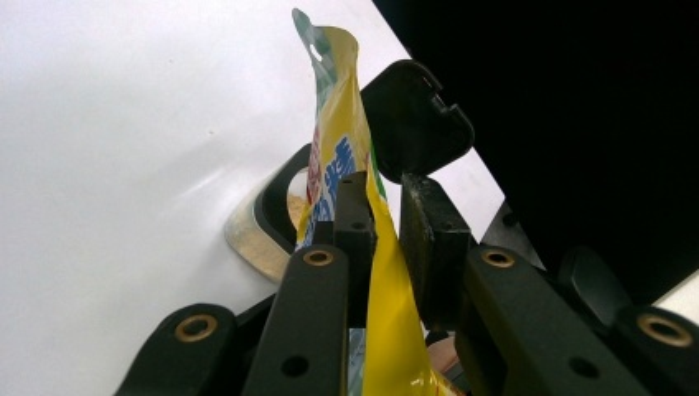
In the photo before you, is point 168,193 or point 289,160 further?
point 168,193

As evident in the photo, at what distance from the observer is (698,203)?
1.024 metres

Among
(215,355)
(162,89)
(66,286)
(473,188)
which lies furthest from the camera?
(473,188)

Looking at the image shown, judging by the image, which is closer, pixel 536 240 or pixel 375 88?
pixel 375 88

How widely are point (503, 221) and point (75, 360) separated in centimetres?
162.7

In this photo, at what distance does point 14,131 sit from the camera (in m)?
0.217

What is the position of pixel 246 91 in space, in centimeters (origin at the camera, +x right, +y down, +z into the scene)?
(-9.2, -9.5, 31.9)

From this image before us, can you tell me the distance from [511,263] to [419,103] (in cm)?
16.2

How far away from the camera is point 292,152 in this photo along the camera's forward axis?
0.330 meters

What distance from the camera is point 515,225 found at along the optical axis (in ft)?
5.165

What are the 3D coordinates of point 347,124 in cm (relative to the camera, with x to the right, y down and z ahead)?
(-0.1, -2.7, 13.3)

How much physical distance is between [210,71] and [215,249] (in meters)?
0.152

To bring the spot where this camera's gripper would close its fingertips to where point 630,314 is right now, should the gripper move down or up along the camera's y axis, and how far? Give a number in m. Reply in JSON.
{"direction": "down", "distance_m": 0.019}

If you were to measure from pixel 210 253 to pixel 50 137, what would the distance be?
0.125m

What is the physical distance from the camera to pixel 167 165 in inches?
10.38

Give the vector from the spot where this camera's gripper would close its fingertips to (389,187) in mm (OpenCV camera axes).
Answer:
(34, -14, 277)

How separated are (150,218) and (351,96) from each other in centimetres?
18.9

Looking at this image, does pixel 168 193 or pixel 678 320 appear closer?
pixel 678 320

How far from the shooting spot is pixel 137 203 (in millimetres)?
246

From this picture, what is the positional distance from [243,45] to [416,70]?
195 mm

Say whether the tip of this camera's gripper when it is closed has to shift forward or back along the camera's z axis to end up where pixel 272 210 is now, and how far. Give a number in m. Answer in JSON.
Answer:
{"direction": "forward", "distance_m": 0.102}

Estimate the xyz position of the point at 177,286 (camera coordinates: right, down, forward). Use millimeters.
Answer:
(-119, 61, 246)

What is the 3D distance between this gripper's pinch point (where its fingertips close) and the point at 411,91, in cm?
12.7

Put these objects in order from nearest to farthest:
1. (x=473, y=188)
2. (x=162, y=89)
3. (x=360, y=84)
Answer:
(x=162, y=89), (x=360, y=84), (x=473, y=188)

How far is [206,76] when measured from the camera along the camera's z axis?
301mm

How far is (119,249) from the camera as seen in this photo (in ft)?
0.762

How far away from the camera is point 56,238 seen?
0.215 meters
